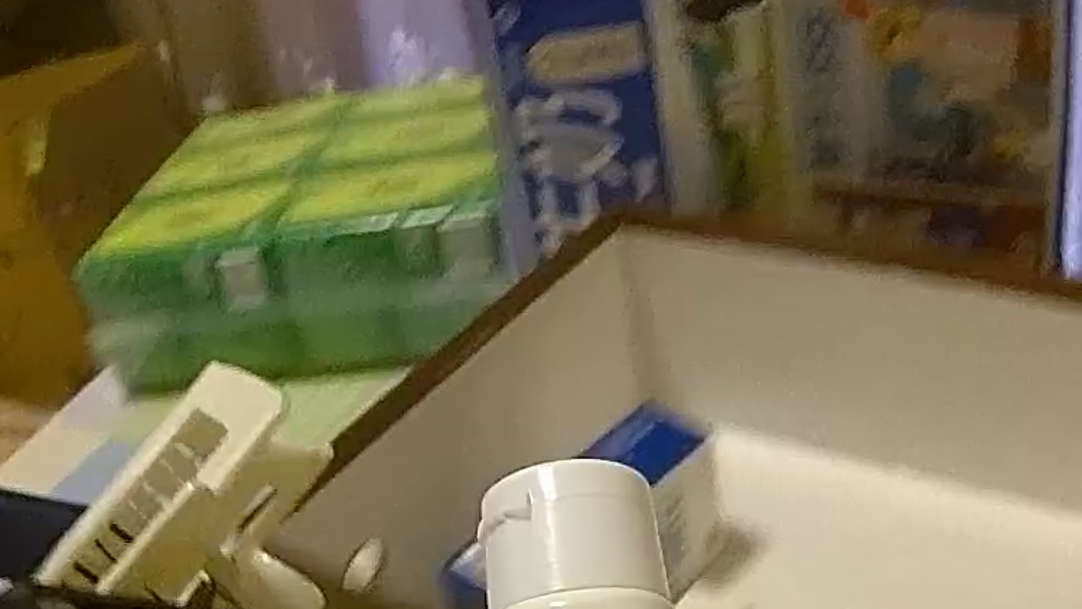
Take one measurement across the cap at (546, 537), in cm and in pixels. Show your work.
Actual size ≈ 2.4 cm
Opposite edges: (482, 545), (656, 524)
Size in pixels = √((656 - 482)² + (545 - 524)²) = 175 px
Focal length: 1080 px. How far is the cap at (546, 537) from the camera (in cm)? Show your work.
Depth = focal length × actual size / size in pixels = 1080 × 2.4 / 175 = 14.8 cm
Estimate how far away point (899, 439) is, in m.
0.475
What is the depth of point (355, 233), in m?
0.566
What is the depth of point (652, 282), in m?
0.499
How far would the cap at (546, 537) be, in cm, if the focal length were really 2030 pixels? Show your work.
Depth = focal length × actual size / size in pixels = 2030 × 2.4 / 175 = 27.8 cm
